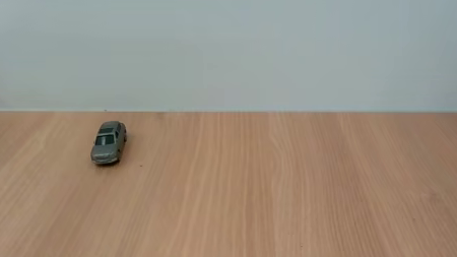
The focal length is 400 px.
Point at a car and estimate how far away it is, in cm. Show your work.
Location: (111, 139)
Edge pixels: (95, 138), (123, 148)
Apparent span = √((123 − 95)² + (148 − 138)²) = 30 px
Actual span ≈ 2.9 cm
Distance from the camera = focal length × actual span ÷ apparent span = 400 × 2.9 ÷ 30 = 38.7 cm
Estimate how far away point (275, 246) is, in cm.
30.2
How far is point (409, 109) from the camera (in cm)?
48.7
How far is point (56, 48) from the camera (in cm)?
44.7
